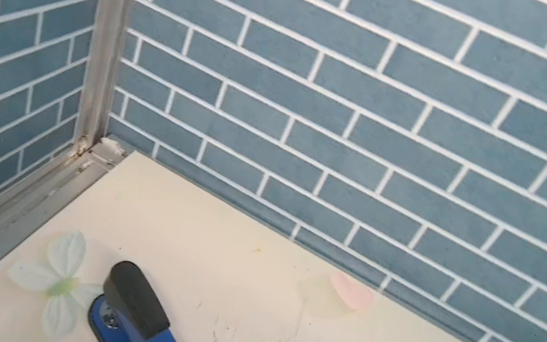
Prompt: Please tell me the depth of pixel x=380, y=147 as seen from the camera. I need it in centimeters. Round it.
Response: 54 cm

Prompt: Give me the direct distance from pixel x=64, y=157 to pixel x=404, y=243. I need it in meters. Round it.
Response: 0.44 m

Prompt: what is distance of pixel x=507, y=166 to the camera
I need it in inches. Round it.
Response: 20 in

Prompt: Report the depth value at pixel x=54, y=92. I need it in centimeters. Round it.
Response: 51 cm

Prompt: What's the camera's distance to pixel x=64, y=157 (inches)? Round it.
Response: 23 in

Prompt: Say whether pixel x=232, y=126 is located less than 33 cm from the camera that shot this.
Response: No

